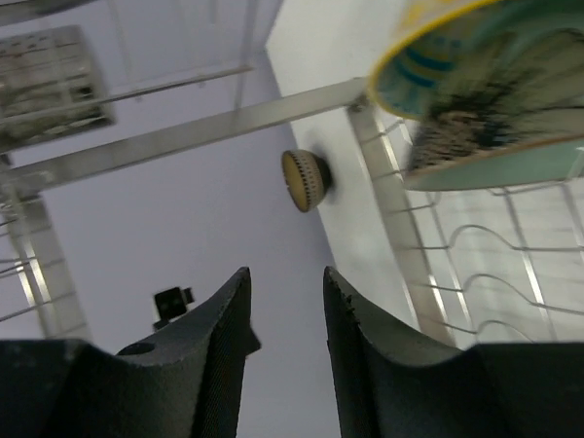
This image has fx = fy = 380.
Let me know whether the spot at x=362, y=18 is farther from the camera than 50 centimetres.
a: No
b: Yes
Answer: a
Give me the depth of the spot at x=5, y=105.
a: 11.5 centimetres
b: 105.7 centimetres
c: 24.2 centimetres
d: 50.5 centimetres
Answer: c
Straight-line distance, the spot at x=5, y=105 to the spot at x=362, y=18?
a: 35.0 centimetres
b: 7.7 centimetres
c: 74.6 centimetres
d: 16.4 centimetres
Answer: a
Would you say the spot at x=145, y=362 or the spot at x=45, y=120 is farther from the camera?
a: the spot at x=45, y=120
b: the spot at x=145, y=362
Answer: a
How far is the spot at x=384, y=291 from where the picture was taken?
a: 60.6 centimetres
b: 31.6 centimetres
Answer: a
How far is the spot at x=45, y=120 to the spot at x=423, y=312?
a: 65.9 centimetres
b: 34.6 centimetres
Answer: b
